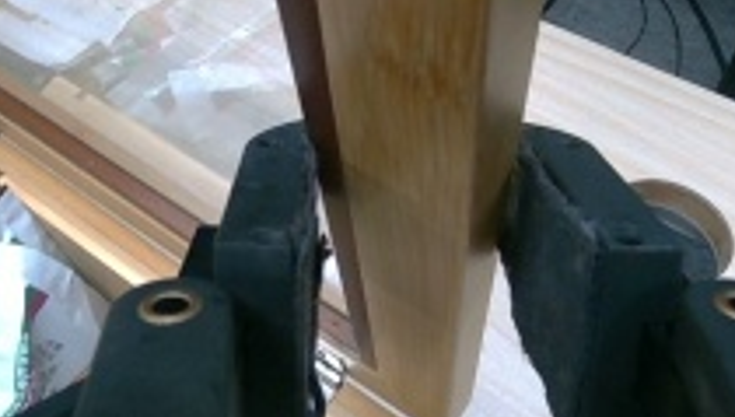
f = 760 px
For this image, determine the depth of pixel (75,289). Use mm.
Around 210 mm.
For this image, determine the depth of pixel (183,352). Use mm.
Around 63 mm.
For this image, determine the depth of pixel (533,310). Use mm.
Around 91 mm.
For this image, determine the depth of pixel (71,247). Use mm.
Around 213 mm.
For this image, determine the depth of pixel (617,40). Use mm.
Around 1279 mm.
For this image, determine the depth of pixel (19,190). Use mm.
Around 219 mm.
